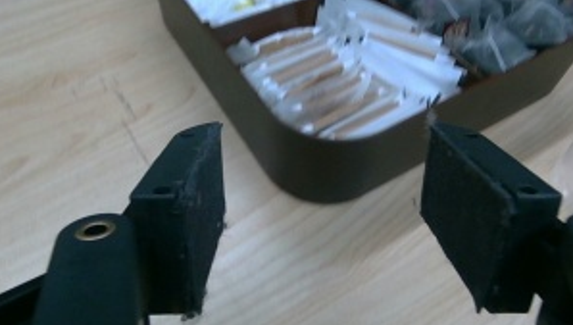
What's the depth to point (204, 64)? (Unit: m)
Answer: The camera is 0.283 meters from point (204, 64).
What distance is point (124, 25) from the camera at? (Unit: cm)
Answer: It's about 34.6 centimeters away.
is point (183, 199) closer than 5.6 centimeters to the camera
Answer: nope
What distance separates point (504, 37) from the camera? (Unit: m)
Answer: 0.249 meters.
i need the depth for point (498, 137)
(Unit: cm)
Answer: Depth: 28.3 centimeters.
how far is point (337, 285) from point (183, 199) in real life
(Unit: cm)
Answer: It's about 16.1 centimeters.
